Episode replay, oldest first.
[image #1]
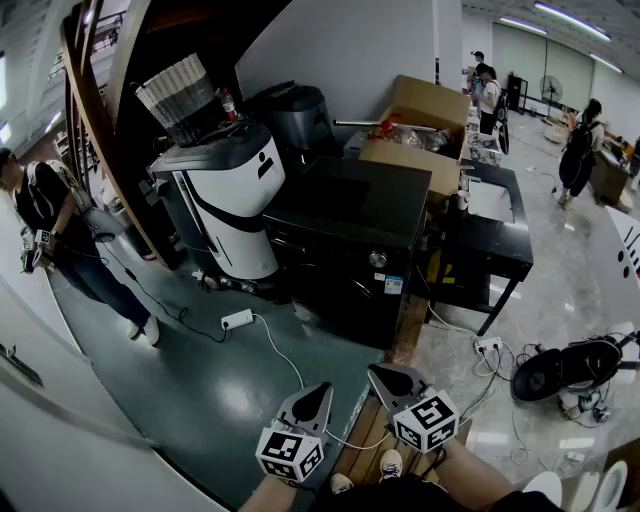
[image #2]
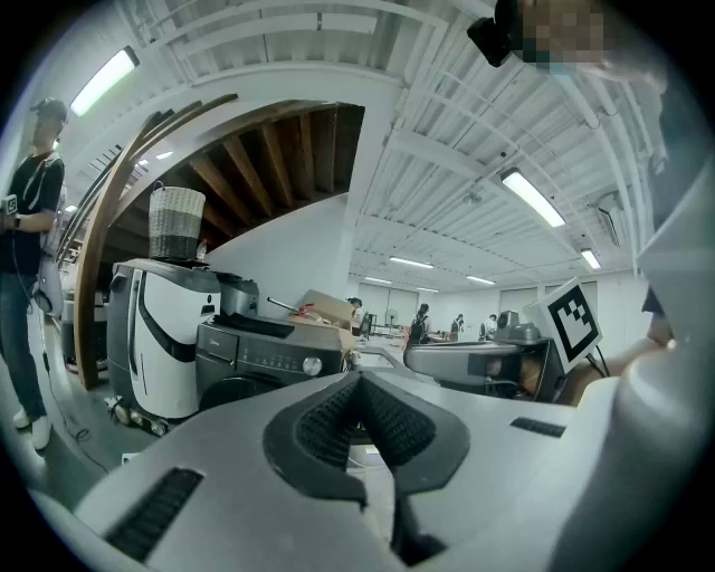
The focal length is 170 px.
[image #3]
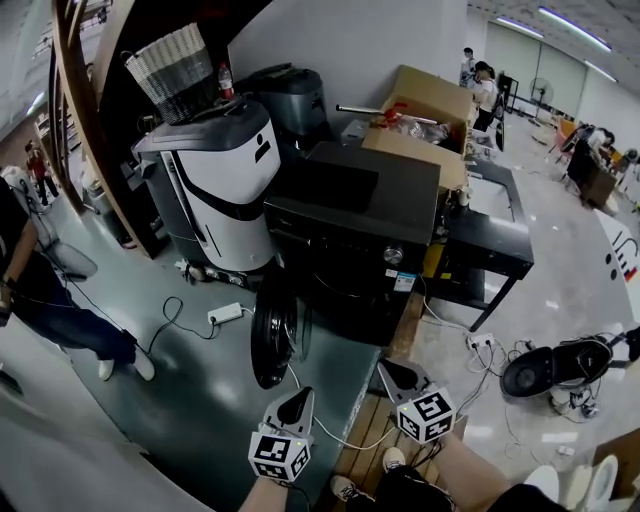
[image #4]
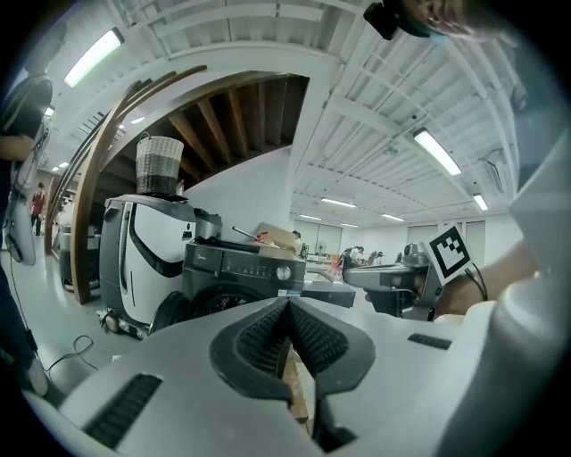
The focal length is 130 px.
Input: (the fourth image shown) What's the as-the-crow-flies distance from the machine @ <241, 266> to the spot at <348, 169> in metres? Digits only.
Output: 3.03
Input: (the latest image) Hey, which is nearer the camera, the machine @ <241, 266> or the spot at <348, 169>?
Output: machine @ <241, 266>
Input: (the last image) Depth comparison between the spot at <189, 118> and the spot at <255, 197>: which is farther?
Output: spot at <255, 197>
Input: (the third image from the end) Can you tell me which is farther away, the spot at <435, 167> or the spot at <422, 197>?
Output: spot at <422, 197>
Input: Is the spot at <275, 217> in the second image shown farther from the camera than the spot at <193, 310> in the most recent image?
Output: Yes
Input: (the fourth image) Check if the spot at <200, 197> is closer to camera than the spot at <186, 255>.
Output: No
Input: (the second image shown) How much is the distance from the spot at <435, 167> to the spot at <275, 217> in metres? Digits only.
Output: 1.94
